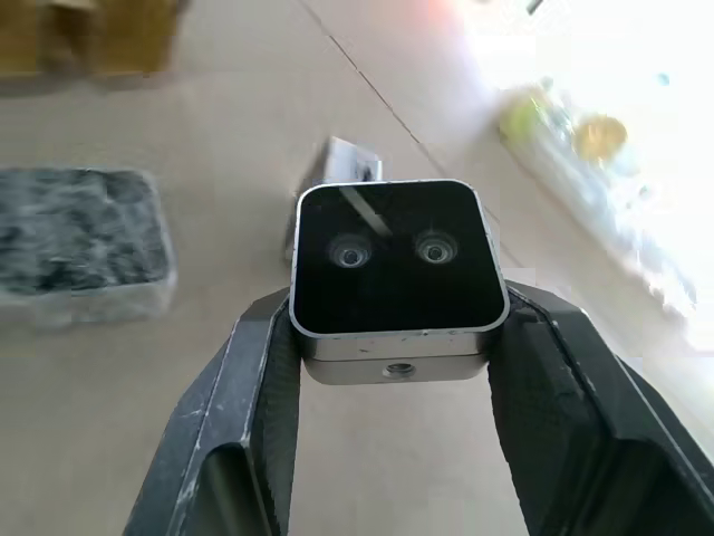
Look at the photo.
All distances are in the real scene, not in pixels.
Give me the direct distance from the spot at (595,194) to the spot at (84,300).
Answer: Roughly 30.6 centimeters in a straight line.
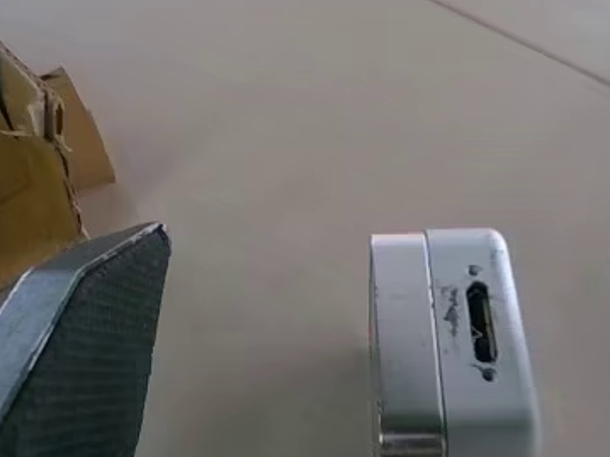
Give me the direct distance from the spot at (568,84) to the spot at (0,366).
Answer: Roughly 16.3 centimeters in a straight line.
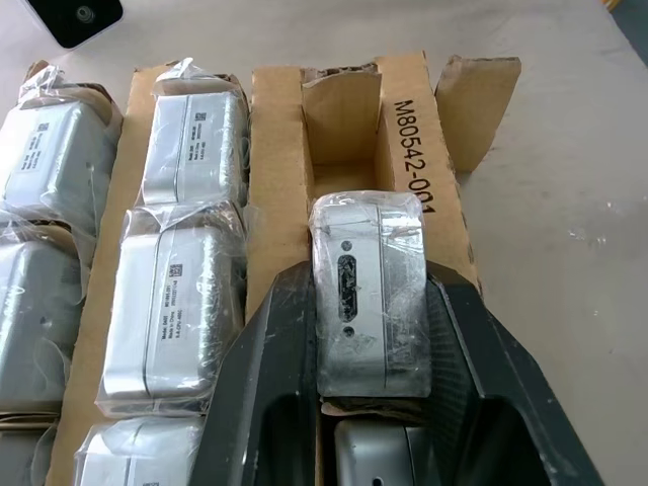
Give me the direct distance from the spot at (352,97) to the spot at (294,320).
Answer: Roughly 8.2 centimeters in a straight line.
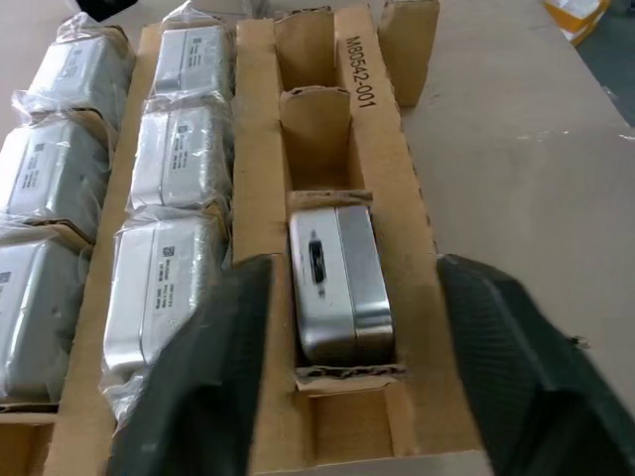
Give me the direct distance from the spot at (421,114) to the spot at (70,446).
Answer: Roughly 17.9 centimeters in a straight line.
